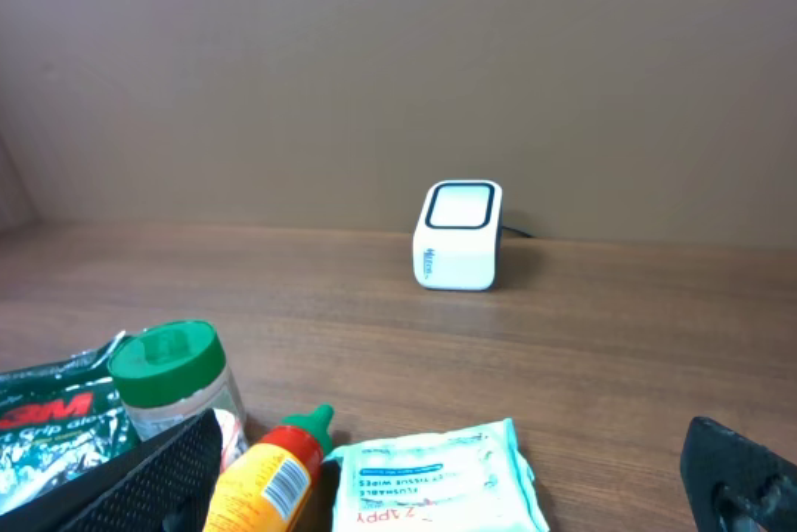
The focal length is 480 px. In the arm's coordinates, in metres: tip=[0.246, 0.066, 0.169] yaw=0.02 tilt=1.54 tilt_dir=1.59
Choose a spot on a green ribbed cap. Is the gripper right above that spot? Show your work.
Green ribbed cap: pixel (166, 364)
Where the gripper would land: below the image
Error right in the image ~ -0.187 m
Error up in the image ~ 0.168 m
Image right, in the arm's axes = (cos(yaw), sin(yaw)) = (cos(0.02), sin(0.02)) = (1.000, 0.020)
Image up, in the arm's axes = (-sin(yaw), cos(yaw)) = (-0.020, 1.000)
Move = error right * image right + error up * image up = -0.187 * (1.000, 0.020) + 0.168 * (-0.020, 1.000) = (-0.190, 0.164) m
New position = tip + move = (0.246, 0.066) + (-0.190, 0.164) = (0.056, 0.230) m
Length of the move = sqrt((-0.190)**2 + 0.164**2) = 0.251 m
Lined up (within 0.02 m)? 0.251 >= 0.02, so no
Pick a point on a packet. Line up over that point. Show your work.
Packet: pixel (424, 481)
Where the gripper would land: below the image
Error right in the image ~ -0.027 m
Error up in the image ~ 0.122 m
Image right, in the arm's axes = (cos(yaw), sin(yaw)) = (cos(0.02), sin(0.02)) = (1.000, 0.020)
Image up, in the arm's axes = (-sin(yaw), cos(yaw)) = (-0.020, 1.000)
Move = error right * image right + error up * image up = -0.027 * (1.000, 0.020) + 0.122 * (-0.020, 1.000) = (-0.029, 0.121) m
New position = tip + move = (0.246, 0.066) + (-0.029, 0.121) = (0.217, 0.187) m
Length of the move = sqrt((-0.029)**2 + 0.121**2) = 0.124 m
Lined up before moving (within 0.02 m)? 0.124 >= 0.02, so no
